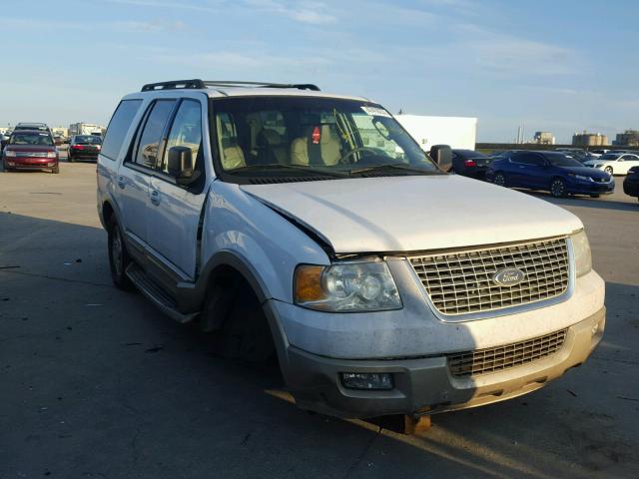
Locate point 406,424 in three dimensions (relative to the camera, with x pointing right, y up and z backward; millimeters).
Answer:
(476, -1008, -3691)

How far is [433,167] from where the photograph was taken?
16.7 ft

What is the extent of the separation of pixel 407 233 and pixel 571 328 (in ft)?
3.57

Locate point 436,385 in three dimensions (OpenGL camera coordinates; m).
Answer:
(0.55, -0.69, -3.19)

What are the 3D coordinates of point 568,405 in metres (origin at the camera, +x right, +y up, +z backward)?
(1.54, -1.03, -4.20)

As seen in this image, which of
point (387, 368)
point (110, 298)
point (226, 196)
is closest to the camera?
point (387, 368)

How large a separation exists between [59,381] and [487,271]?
294cm

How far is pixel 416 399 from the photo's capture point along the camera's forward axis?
10.4ft

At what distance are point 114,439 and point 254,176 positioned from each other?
1.79 metres

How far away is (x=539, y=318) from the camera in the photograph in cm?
344

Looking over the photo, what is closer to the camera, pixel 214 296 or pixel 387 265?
pixel 387 265

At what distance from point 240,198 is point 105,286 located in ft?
12.6

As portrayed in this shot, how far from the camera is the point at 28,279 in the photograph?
24.8ft

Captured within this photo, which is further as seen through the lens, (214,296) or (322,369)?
(214,296)

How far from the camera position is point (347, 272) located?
3.22 meters

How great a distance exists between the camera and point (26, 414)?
4.01 meters

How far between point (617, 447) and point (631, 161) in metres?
39.6

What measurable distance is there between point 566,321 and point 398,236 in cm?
107

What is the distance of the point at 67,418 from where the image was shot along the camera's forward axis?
3.96m

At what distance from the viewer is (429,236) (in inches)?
130

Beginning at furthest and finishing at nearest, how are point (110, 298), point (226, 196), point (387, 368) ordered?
point (110, 298) > point (226, 196) > point (387, 368)

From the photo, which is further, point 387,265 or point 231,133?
point 231,133

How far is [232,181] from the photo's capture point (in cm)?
427
